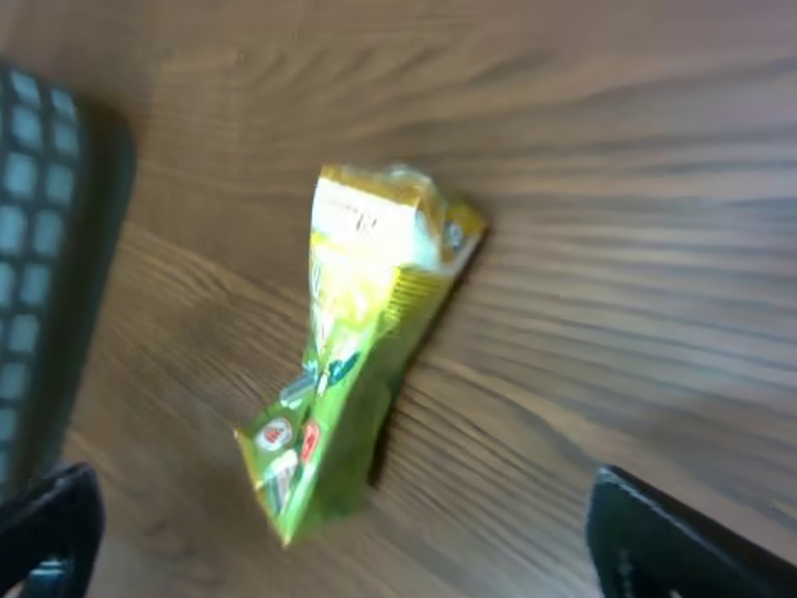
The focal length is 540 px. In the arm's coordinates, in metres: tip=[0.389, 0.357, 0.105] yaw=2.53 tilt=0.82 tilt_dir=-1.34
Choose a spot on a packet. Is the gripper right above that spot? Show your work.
Packet: at (397, 231)
Going straight down, the gripper lands at: (555, 421)
Error right in the image ≈ -0.033 m
Error up in the image ≈ 0.063 m
Image right, in the arm's axes = (cos(yaw), sin(yaw)) = (cos(2.53), sin(2.53)) = (-0.819, 0.574)
Image up, in the arm's axes = (-sin(yaw), cos(yaw)) = (-0.574, -0.819)
Move = error right × image right + error up × image up = -0.033 × (-0.819, 0.574) + 0.063 × (-0.574, -0.819) = (-0.009, -0.071) m
New position = tip + move = (0.389, 0.357) + (-0.009, -0.071) = (0.380, 0.286) m
Distance to move = √((-0.009)² + (-0.071)²) = 0.072 m
Lined up (within 0.02 m)? 0.072 ≥ 0.02, so no
